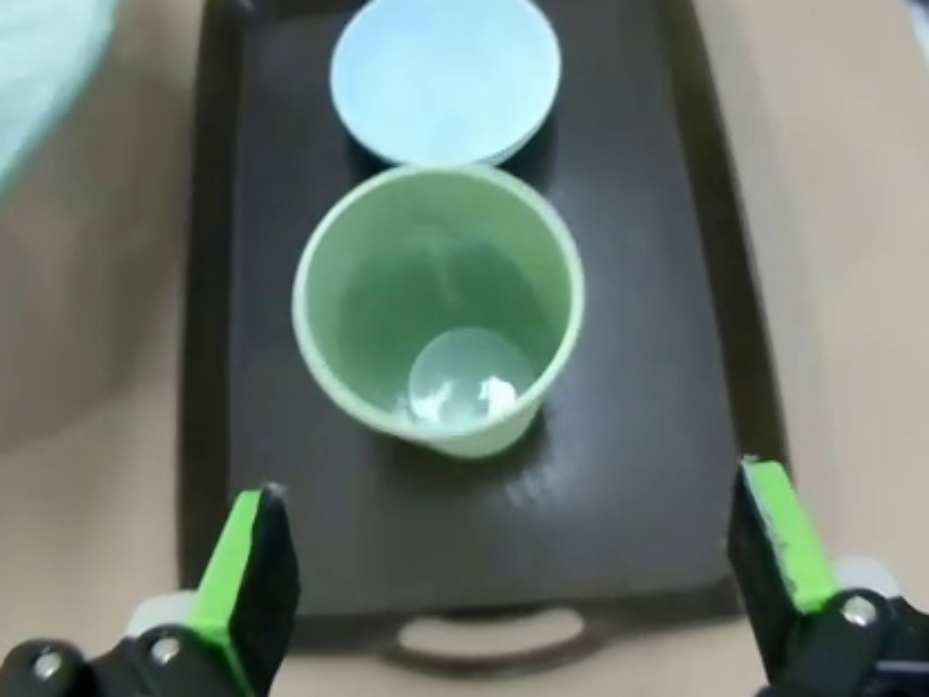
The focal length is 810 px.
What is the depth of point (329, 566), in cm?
36.4
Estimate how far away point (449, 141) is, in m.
0.381
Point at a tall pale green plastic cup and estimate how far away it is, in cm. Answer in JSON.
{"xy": [441, 309], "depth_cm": 36.7}
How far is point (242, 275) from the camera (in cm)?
42.5
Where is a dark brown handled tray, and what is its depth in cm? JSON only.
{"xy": [713, 246], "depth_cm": 40.1}
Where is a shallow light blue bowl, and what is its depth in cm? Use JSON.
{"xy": [445, 72], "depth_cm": 39.7}
